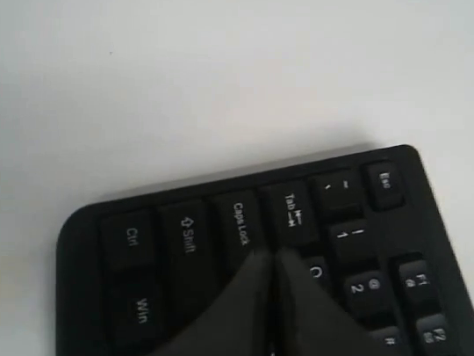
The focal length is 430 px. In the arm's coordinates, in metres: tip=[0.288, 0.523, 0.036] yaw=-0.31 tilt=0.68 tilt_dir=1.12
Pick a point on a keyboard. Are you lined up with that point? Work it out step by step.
Keyboard: pixel (146, 261)
Spot straight below the gripper: (255, 309)
Gap right in the picture ~ -0.039 m
Gap up in the picture ~ 0.015 m
Picture right, in the arm's axes = (cos(yaw), sin(yaw)) = (cos(-0.31), sin(-0.31)) = (0.952, -0.305)
Picture up, in the arm's axes = (-sin(yaw), cos(yaw)) = (0.305, 0.952)
Move = gap right * picture right + gap up * picture up = -0.039 * (0.952, -0.305) + 0.015 * (0.305, 0.952) = (-0.033, 0.026) m
Goal = tip + move = (0.288, 0.523) + (-0.033, 0.026) = (0.255, 0.549) m
Distance to move = sqrt((-0.033)**2 + 0.026**2) = 0.042 m
Lined up (within 0.02 m)? 0.042 >= 0.02, so no
